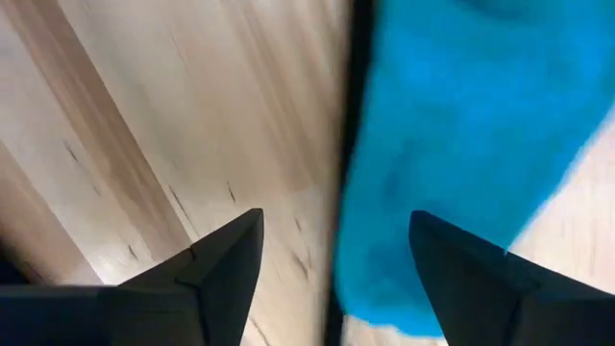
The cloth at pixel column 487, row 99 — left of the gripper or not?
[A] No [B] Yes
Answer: [A]
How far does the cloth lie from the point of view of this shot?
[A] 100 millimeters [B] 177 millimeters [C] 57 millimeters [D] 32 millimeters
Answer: [A]
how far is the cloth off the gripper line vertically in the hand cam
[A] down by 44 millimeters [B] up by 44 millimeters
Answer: [B]
